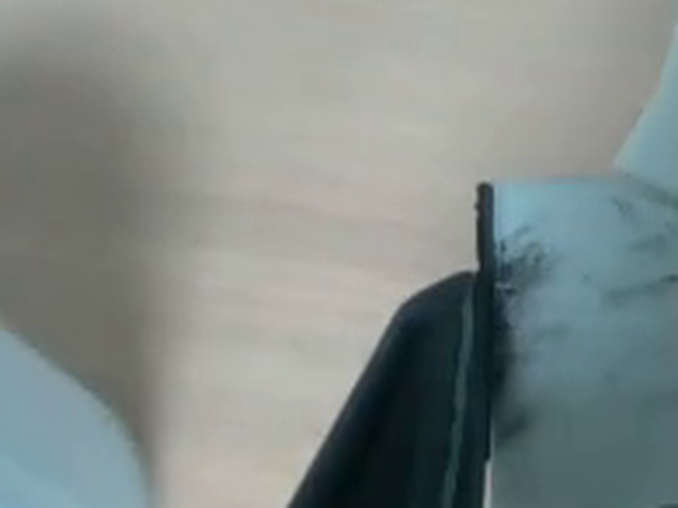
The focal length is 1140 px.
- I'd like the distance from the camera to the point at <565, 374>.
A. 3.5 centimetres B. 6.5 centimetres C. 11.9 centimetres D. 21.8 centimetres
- C
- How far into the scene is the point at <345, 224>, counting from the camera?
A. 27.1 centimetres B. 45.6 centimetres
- B
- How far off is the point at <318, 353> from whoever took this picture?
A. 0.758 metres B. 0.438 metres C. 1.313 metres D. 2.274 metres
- B
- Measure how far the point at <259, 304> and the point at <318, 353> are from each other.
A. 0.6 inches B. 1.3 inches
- B
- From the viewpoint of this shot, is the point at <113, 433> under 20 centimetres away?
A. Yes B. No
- B
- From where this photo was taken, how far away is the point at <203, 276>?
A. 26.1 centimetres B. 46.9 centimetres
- B
